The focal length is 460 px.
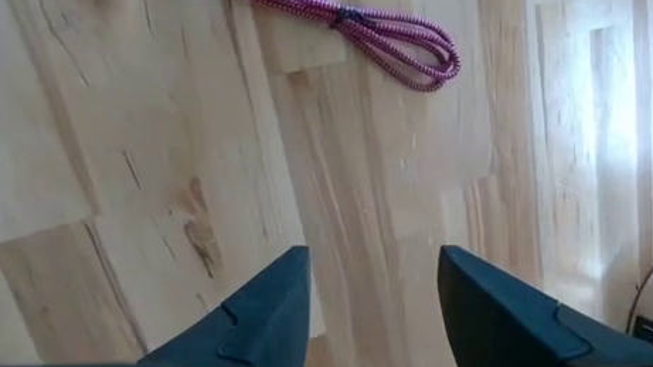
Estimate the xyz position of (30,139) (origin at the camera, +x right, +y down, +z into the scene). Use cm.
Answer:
(-12.4, -1.8, 19.2)

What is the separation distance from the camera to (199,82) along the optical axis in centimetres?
21.4

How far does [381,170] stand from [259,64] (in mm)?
89

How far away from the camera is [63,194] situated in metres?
0.200

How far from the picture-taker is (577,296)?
13.45 inches

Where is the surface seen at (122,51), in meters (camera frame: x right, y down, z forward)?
(-0.088, -0.057, 0.200)

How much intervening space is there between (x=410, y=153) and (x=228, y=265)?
0.387ft

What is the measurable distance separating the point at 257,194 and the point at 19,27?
12.2 cm

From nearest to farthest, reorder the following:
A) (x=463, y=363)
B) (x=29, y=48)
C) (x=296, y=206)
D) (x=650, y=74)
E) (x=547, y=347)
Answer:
(x=547, y=347), (x=463, y=363), (x=29, y=48), (x=296, y=206), (x=650, y=74)

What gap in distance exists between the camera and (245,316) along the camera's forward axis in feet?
0.232

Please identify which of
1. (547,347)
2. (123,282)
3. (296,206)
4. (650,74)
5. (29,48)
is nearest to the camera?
(547,347)

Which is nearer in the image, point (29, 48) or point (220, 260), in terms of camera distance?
point (29, 48)

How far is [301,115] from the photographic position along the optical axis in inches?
9.27

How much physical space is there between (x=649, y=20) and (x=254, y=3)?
0.944 ft

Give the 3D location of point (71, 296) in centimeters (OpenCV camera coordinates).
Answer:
(-11.5, 5.1, 20.8)

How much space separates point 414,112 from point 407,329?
0.439 ft

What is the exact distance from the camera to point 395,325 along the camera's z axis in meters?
0.281

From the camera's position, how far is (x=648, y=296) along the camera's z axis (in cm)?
36.2

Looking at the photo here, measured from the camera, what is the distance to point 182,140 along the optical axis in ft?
0.706

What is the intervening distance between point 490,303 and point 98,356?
20.5 centimetres

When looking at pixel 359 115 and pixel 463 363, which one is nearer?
pixel 463 363

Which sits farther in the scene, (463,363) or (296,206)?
(296,206)

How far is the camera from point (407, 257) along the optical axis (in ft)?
0.904
